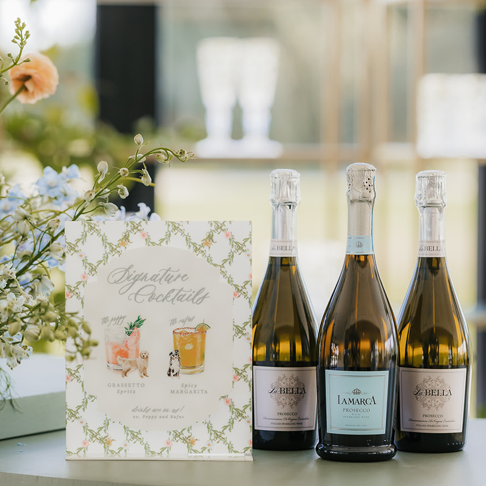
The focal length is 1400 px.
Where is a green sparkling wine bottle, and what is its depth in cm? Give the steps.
Position in the image: (358, 345)
Edges: (355, 459), (361, 162)
Size in the image = √((361 - 355)² + (459 - 162)²) = 297 px
True size ≈ 31.6 cm
Depth = focal length · true size / size in the image = 1400 · 31.6 / 297 = 149.0 cm
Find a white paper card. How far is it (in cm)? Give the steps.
Position in the image: (161, 340)
Edges: (159, 222), (161, 456)
Size in the image = √((161 - 159)² + (456 - 222)²) = 234 px
True size ≈ 25.0 cm
Depth = focal length · true size / size in the image = 1400 · 25.0 / 234 = 149.6 cm
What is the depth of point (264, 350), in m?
1.56
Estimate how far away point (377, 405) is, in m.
1.48
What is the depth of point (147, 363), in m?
1.49
